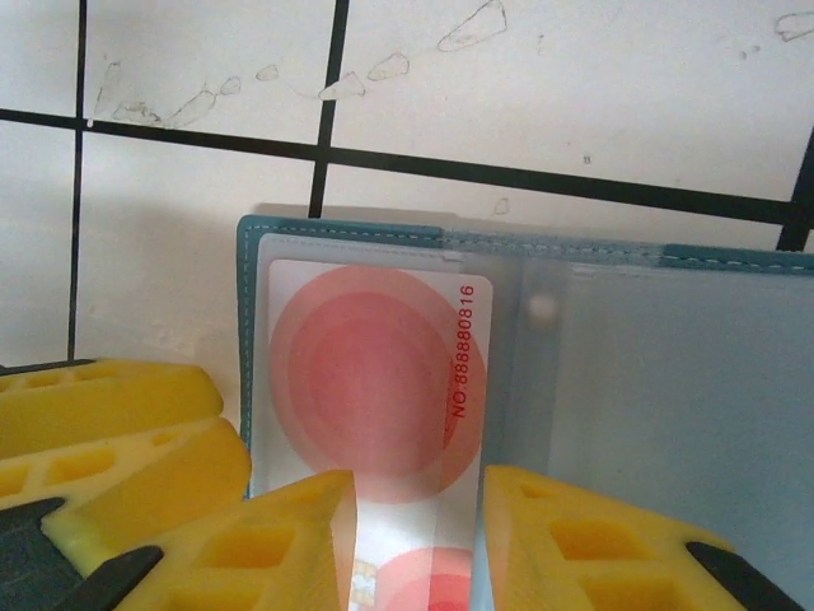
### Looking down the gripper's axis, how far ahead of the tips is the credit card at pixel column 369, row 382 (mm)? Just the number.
24

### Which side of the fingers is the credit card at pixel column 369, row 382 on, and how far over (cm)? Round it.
left 1

